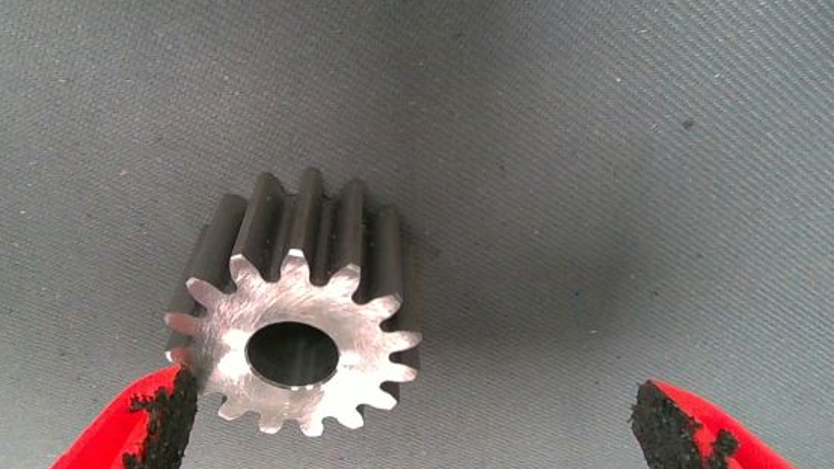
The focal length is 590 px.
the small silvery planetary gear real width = 35 mm
